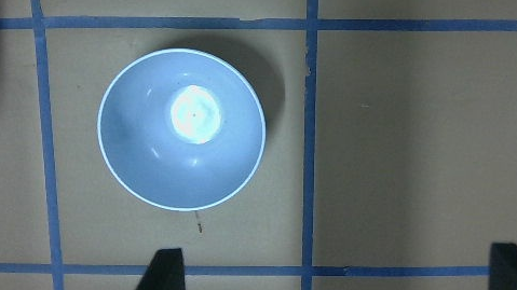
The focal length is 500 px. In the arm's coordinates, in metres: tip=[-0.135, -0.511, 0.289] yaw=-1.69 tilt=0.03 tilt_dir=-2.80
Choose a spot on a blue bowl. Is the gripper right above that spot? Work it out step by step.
Blue bowl: at (181, 119)
Where the gripper would land: (306, 95)
Error right in the picture ≈ -0.114 m
Error up in the picture ≈ -0.018 m
Picture right, in the arm's axes = (cos(yaw), sin(yaw)) = (cos(-1.69), sin(-1.69)) = (-0.119, -0.993)
Picture up, in the arm's axes = (-sin(yaw), cos(yaw)) = (0.993, -0.119)
Move = error right × picture right + error up × picture up = -0.114 × (-0.119, -0.993) + (-0.018) × (0.993, -0.119) = (-0.004, 0.115) m
New position = tip + move = (-0.135, -0.511) + (-0.004, 0.115) = (-0.139, -0.396) m
Length of the move = √((-0.004)² + 0.115²) = 0.115 m
Lined up (within 0.02 m)? 0.115 ≥ 0.02, so no
